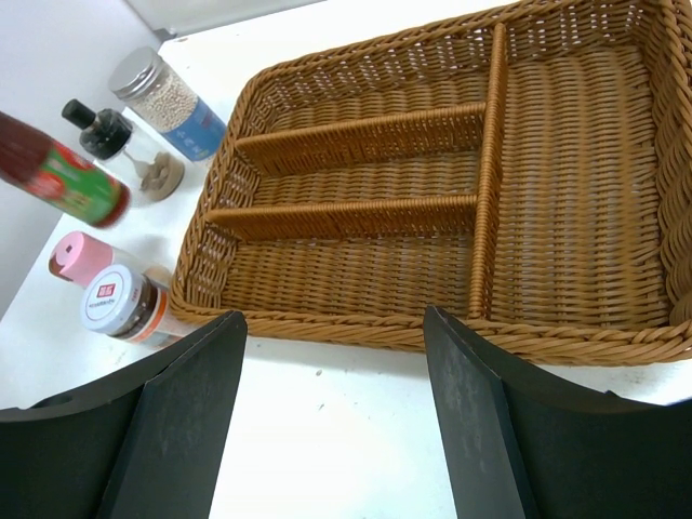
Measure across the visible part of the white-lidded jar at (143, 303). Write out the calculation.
Real size ≈ 5.4 cm
Opposite edges: (127, 340), (153, 282)
Apparent size = √((153 − 127)² + (340 − 282)²) = 64 px
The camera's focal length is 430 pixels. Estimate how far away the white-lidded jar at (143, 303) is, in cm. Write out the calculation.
Depth = focal length × real size ÷ apparent size = 430 × 5.4 ÷ 64 = 36.3 cm
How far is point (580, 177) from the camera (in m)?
0.318
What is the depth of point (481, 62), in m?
0.391
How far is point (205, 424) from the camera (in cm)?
10.8
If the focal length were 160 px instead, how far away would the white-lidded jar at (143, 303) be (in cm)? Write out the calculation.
Depth = focal length × real size ÷ apparent size = 160 × 5.4 ÷ 64 = 13.5 cm
